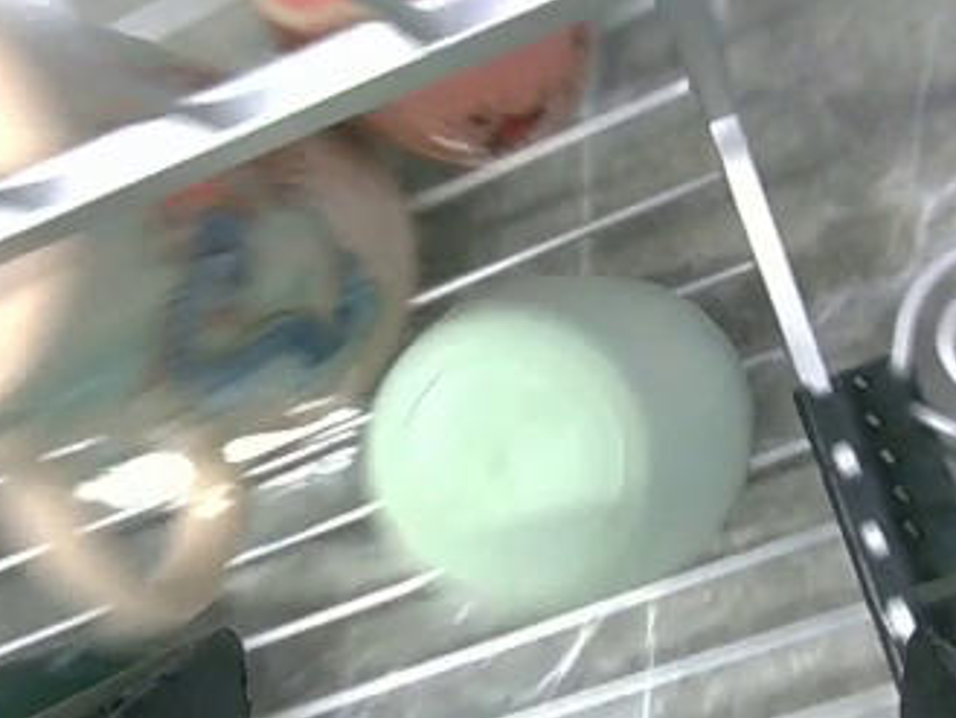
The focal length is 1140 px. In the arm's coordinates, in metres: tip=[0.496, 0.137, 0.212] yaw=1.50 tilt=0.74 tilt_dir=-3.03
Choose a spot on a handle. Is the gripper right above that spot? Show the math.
Handle: at (39, 510)
Where the gripper would land: (630, 583)
Offset right in the image ~ -0.117 m
Offset up in the image ~ 0.010 m
Image right, in the arm's axes = (cos(yaw), sin(yaw)) = (cos(1.50), sin(1.50)) = (0.071, 0.997)
Image up, in the arm's axes = (-sin(yaw), cos(yaw)) = (-0.997, 0.071)
Move = offset right * image right + offset up * image up = -0.117 * (0.071, 0.997) + 0.010 * (-0.997, 0.071) = (-0.018, -0.116) m
Goal = tip + move = (0.496, 0.137) + (-0.018, -0.116) = (0.478, 0.021) m
Length of the move = sqrt((-0.018)**2 + (-0.116)**2) = 0.117 m
Lined up (within 0.02 m)? 0.117 >= 0.02, so no
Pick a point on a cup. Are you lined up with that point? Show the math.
Cup: at (562, 431)
Where the gripper would land: (630, 583)
Offset right in the image ~ -0.010 m
Offset up in the image ~ 0.027 m
Image right, in the arm's axes = (cos(yaw), sin(yaw)) = (cos(1.50), sin(1.50)) = (0.071, 0.997)
Image up, in the arm's axes = (-sin(yaw), cos(yaw)) = (-0.997, 0.071)
Move = offset right * image right + offset up * image up = -0.010 * (0.071, 0.997) + 0.027 * (-0.997, 0.071) = (-0.028, -0.008) m
Goal = tip + move = (0.496, 0.137) + (-0.028, -0.008) = (0.468, 0.129) m
Length of the move = sqrt((-0.028)**2 + (-0.008)**2) = 0.029 m
Lined up (within 0.02 m)? 0.029 >= 0.02, so no
